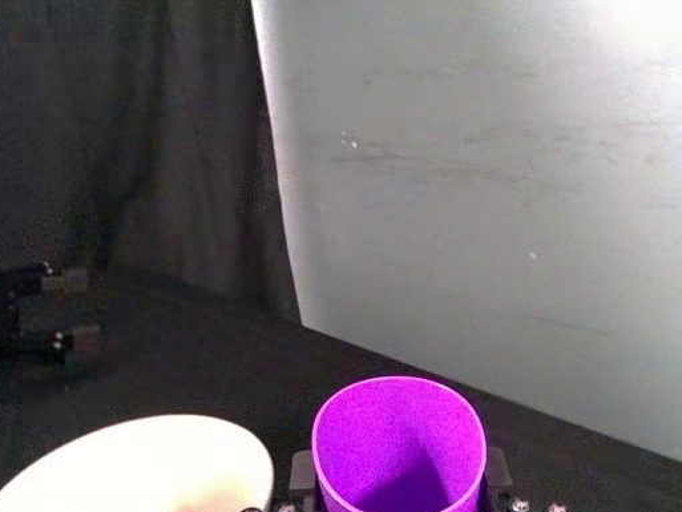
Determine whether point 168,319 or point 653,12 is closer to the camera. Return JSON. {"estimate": "point 653,12"}
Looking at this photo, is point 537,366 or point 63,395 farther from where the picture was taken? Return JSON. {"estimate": "point 537,366"}
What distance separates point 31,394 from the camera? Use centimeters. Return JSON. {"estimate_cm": 49.5}
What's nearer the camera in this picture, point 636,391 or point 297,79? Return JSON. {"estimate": "point 636,391"}
